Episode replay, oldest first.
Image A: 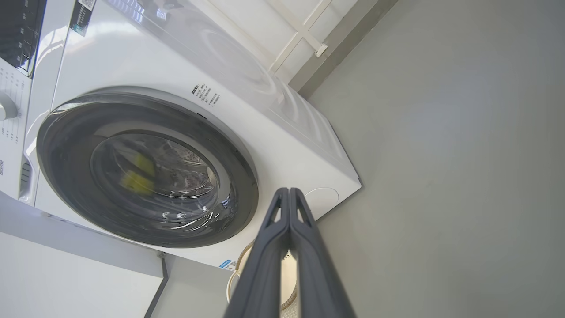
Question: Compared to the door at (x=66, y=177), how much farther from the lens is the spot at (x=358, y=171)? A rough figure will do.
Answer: Measured from the camera, the spot at (x=358, y=171) sits behind the door at (x=66, y=177) by 0.18 meters.

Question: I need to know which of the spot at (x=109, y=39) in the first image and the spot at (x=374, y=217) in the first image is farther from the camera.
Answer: Of the spot at (x=109, y=39) in the first image and the spot at (x=374, y=217) in the first image, the more distant from the viewpoint is the spot at (x=374, y=217) in the first image.

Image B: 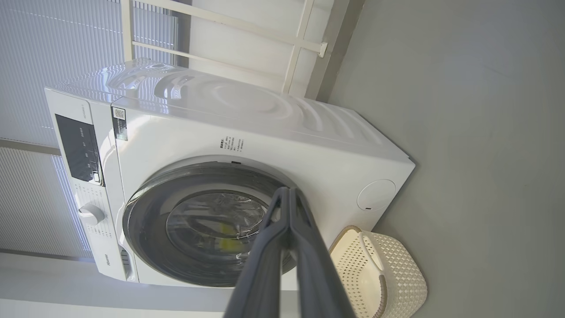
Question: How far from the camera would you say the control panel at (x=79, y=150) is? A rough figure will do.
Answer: The scene depth at the control panel at (x=79, y=150) is 0.41 meters.

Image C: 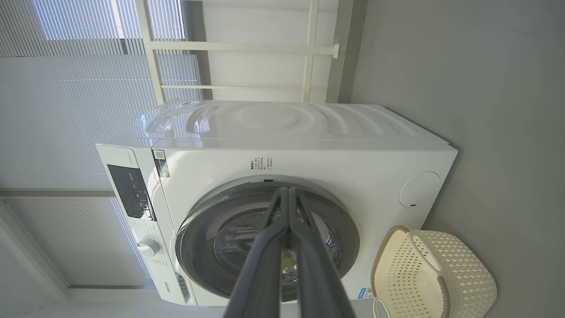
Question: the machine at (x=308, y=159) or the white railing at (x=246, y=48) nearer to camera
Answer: The machine at (x=308, y=159) and the white railing at (x=246, y=48) differ in depth, and the closer of them is the machine.

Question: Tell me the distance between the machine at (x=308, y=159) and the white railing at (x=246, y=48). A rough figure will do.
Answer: The actual distance between the machine at (x=308, y=159) and the white railing at (x=246, y=48) is close to 0.76 meters.

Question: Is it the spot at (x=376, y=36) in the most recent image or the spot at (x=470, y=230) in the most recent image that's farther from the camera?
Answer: Between the spot at (x=376, y=36) in the most recent image and the spot at (x=470, y=230) in the most recent image, the greater distance from the camera belongs to the spot at (x=376, y=36) in the most recent image.

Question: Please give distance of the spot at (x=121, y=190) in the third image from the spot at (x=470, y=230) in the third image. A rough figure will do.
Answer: The estimated distance from the spot at (x=470, y=230) in the third image to the spot at (x=121, y=190) in the third image is 0.77 meters.

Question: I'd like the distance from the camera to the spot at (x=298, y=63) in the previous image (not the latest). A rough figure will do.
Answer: The range from the camera to the spot at (x=298, y=63) in the previous image (not the latest) is 1.06 meters.

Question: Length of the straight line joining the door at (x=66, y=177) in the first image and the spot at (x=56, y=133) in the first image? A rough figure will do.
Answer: A string stretched from the door at (x=66, y=177) in the first image to the spot at (x=56, y=133) in the first image would measure 0.12 meters.

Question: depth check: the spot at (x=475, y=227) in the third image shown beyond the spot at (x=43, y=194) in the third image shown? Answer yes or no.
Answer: No

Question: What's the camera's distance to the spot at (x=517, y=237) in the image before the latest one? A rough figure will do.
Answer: The spot at (x=517, y=237) in the image before the latest one sits 0.31 meters from the camera.

